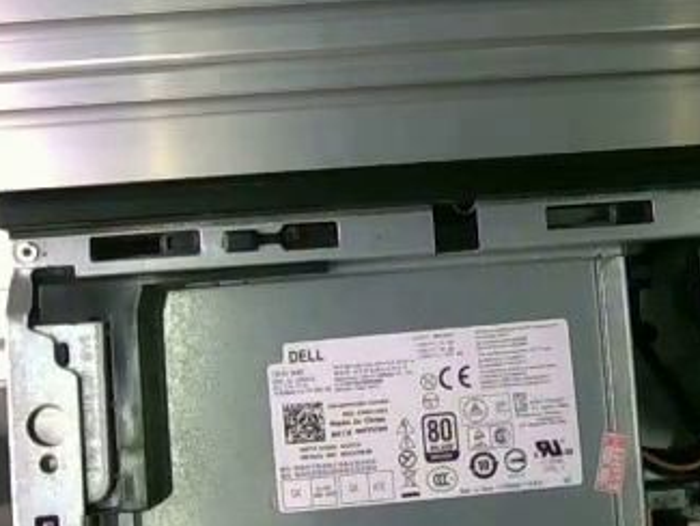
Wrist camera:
distance camera the spot at [373, 270]
[cm] Number only. 21.6
Estimate the camera's range to the spot at [119, 382]. [cm] Number only. 20.7
Which one is closer to the lens, the spot at [410, 324] or the spot at [434, 63], in this image? spot at [410, 324]
